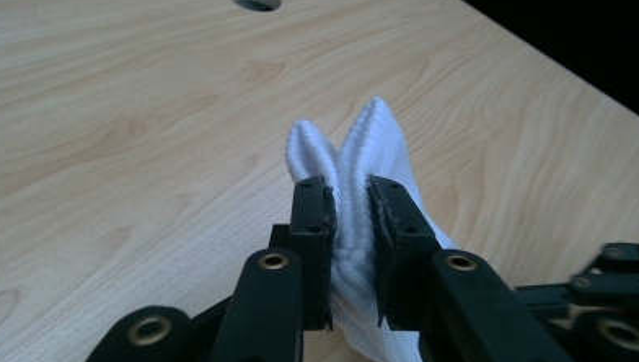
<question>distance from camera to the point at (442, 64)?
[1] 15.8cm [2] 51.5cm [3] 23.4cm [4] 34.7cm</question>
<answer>4</answer>
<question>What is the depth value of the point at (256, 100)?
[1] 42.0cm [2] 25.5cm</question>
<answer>2</answer>
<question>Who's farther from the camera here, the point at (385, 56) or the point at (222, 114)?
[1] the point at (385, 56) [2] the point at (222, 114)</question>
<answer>1</answer>
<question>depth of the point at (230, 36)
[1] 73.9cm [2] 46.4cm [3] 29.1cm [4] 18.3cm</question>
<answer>3</answer>
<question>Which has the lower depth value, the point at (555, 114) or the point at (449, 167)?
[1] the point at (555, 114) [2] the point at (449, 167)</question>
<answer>2</answer>
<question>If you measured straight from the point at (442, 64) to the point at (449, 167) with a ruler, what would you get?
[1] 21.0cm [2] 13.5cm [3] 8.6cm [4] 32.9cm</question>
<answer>2</answer>
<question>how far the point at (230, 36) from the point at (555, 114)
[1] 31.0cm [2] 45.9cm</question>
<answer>1</answer>
